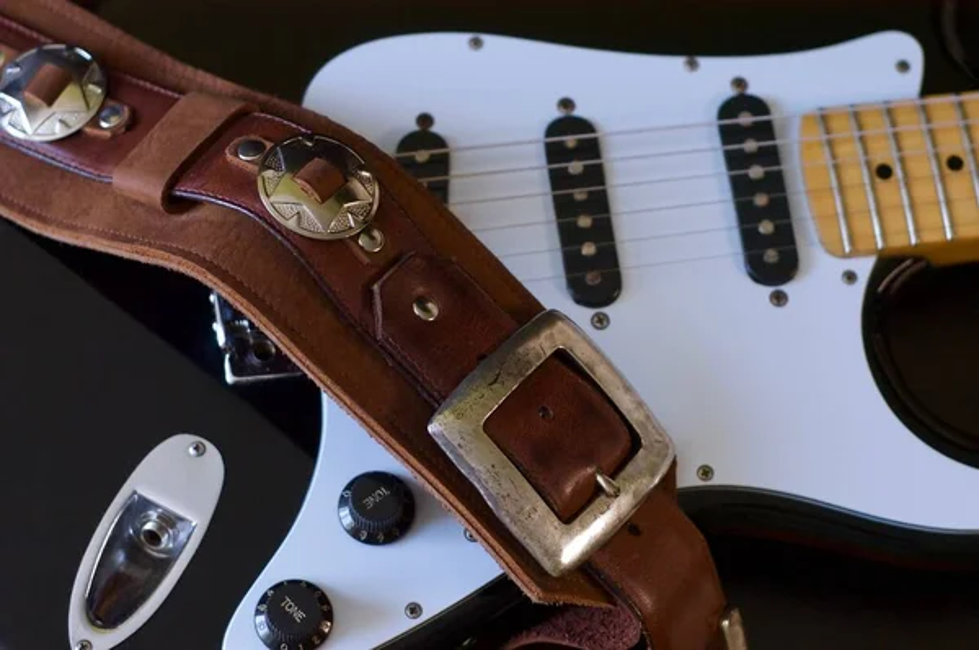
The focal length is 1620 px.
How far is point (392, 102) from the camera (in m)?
0.626
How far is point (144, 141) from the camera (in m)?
0.569
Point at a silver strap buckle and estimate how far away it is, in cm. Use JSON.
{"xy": [511, 480], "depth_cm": 52.2}
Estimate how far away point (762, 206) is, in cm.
61.5
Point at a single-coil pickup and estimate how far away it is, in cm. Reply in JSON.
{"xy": [583, 211], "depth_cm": 60.8}
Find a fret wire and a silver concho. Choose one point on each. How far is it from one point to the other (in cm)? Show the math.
Fret wire: pixel (867, 182), depth ~ 62.2 cm
Silver concho: pixel (330, 198), depth ~ 54.2 cm
Gap across the image ~ 19.9 cm
Depth gap = 62.2 - 54.2 = 8.0 cm
Straight-line distance = sqrt(gap across the image**2 + depth gap**2) = sqrt(19.9**2 + 8.0**2) = 21.4 cm
